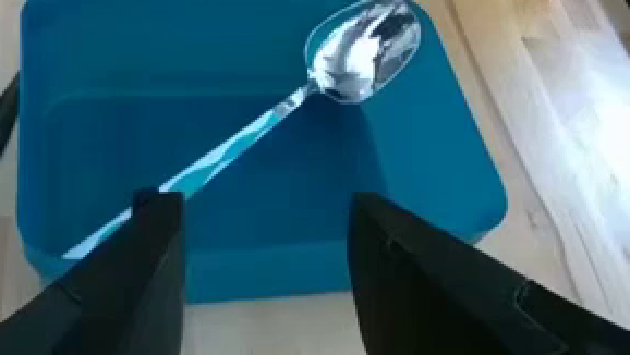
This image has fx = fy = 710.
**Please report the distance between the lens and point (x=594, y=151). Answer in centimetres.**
About 41.7 cm.

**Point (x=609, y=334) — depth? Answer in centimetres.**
7.1 cm from the camera.

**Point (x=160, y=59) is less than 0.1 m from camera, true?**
No

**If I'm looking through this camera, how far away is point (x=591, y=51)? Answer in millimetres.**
I'd say 465 mm.

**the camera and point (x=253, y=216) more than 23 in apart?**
No

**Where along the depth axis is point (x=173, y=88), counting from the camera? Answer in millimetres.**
Somewhere near 343 mm.

